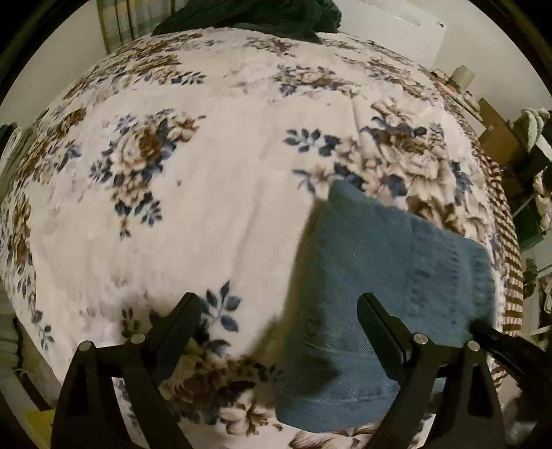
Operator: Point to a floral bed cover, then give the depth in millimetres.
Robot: (x=214, y=193), 237 mm
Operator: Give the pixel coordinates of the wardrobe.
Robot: No wardrobe in view
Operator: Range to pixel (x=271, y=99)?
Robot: 321 mm
